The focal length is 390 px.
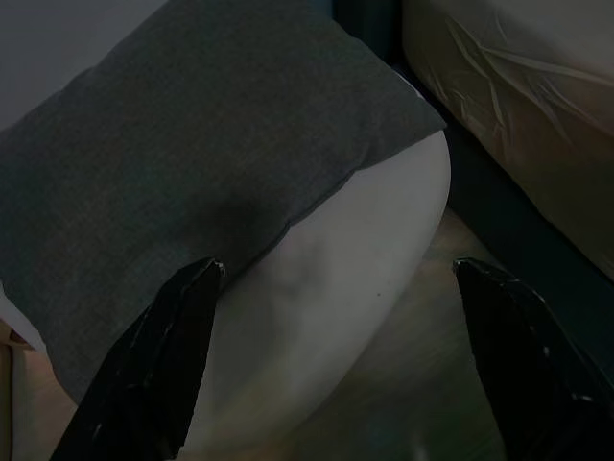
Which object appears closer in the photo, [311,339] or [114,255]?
[114,255]

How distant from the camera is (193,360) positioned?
0.292 ft

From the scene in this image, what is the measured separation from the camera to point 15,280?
0.288m

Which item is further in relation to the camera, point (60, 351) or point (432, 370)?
point (432, 370)

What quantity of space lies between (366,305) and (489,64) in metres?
0.369

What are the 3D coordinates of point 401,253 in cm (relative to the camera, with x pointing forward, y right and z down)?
(38.9, 9.3, 2.6)

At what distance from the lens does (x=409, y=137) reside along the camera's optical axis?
0.370 m

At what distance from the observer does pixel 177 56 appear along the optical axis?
12.49 inches

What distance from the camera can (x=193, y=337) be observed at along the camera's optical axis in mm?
88

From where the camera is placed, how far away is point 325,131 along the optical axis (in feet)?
1.064

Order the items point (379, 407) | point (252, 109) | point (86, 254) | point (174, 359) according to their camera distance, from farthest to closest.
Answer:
point (379, 407)
point (252, 109)
point (86, 254)
point (174, 359)

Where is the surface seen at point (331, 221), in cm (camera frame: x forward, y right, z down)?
(39.1, 2.3, -0.6)

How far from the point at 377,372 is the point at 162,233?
2.053 ft

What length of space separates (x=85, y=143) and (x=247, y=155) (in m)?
0.122

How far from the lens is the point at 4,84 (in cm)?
32.8

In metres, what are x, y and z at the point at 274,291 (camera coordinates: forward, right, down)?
(0.377, -0.033, 0.062)

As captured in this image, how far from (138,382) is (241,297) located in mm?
314

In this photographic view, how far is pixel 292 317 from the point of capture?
1.220 feet

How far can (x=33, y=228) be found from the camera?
0.282 metres

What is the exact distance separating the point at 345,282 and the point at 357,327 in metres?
0.045

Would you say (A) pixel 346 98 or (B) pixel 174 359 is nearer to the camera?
(B) pixel 174 359

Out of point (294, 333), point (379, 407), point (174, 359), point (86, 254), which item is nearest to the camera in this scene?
point (174, 359)
